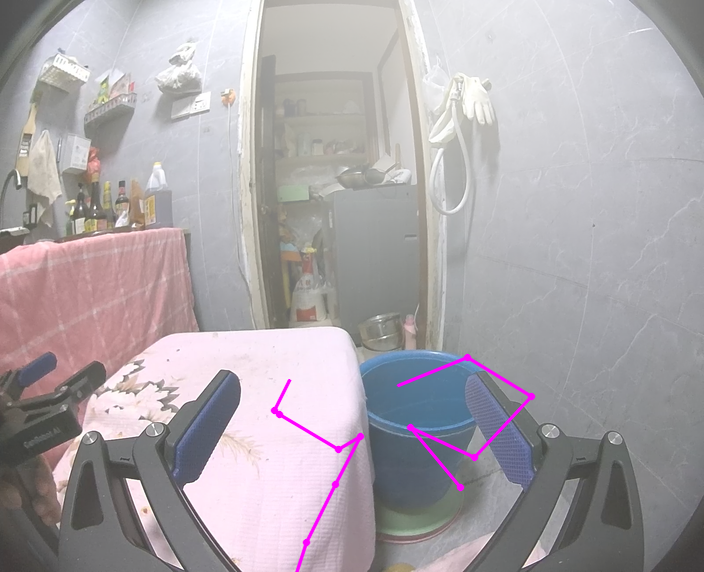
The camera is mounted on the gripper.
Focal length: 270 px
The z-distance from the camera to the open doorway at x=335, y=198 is 1.27 m.
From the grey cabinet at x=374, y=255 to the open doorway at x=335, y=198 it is 0.36 m.
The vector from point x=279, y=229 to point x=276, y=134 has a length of 0.88 m.
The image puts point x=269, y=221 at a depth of 1.67 m.
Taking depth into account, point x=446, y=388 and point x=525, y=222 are 0.53 m apart.
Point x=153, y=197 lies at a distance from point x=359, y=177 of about 1.13 m.
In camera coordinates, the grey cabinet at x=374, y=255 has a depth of 1.38 m.
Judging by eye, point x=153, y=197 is 0.66 m from the camera.
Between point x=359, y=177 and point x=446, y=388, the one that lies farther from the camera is point x=359, y=177.
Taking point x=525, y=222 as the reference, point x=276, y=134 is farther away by 1.24 m.
